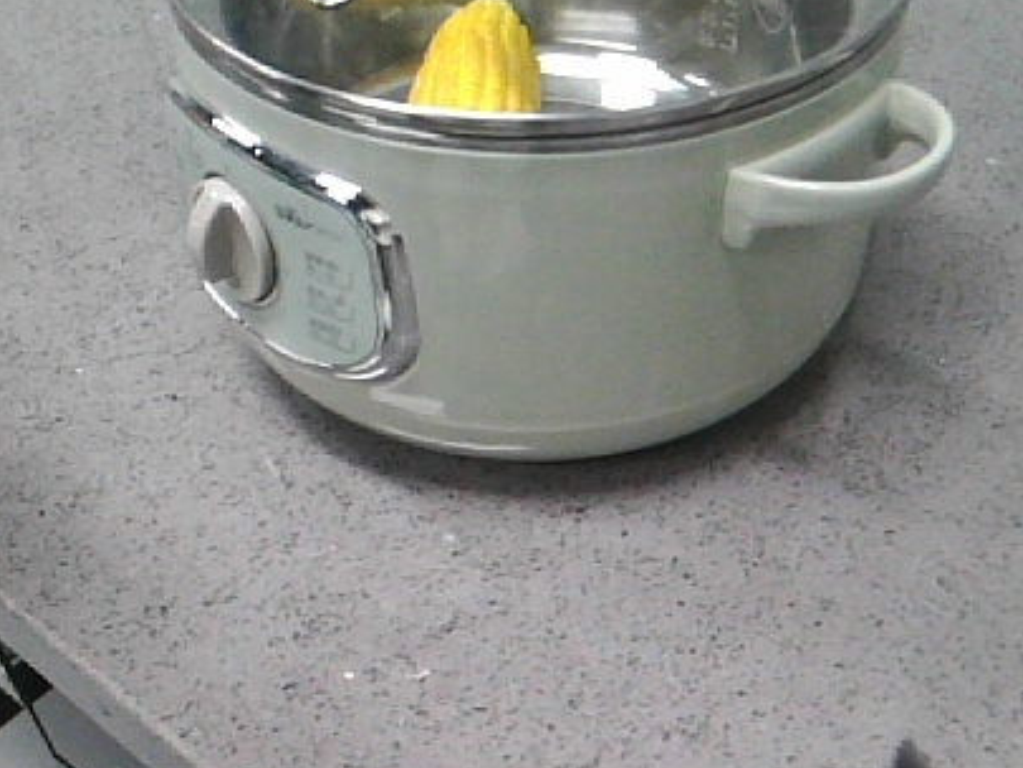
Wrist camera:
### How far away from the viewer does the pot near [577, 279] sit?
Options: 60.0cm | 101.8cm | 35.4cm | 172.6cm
35.4cm

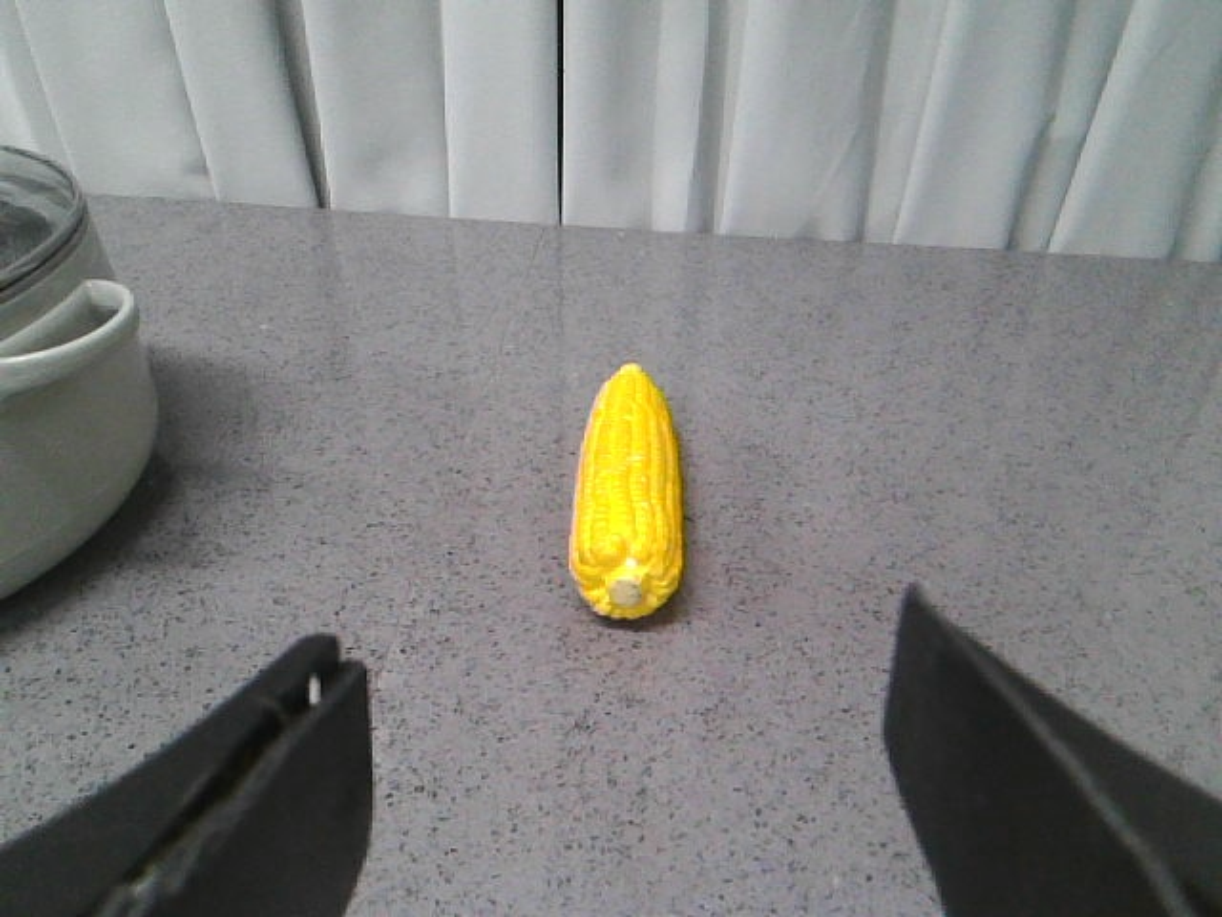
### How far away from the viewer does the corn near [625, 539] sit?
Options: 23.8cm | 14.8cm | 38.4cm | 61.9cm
38.4cm

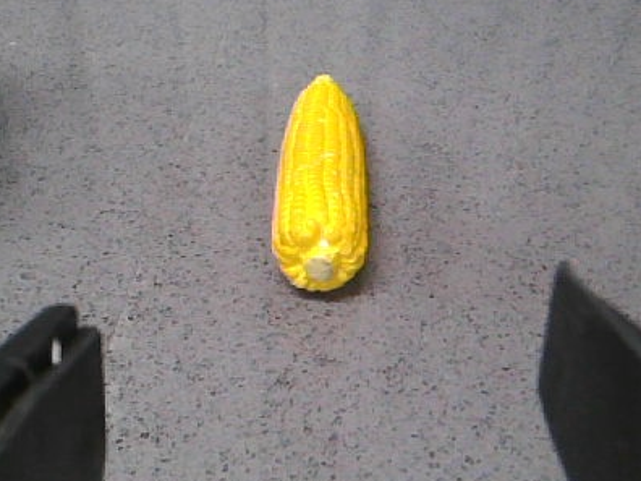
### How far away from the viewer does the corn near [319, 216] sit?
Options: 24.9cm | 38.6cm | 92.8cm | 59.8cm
38.6cm

